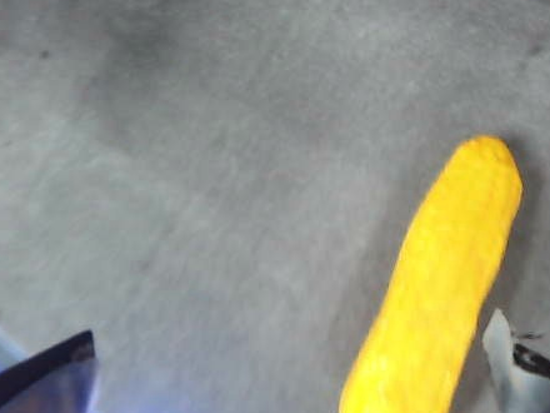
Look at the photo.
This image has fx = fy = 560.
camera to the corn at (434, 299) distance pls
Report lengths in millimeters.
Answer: 212 millimeters
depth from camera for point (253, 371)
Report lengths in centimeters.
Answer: 27 centimeters
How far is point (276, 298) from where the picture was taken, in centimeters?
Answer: 27 centimeters
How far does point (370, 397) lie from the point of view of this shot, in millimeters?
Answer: 202 millimeters
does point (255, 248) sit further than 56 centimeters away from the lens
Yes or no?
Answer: no
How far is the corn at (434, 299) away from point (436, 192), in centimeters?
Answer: 5 centimeters
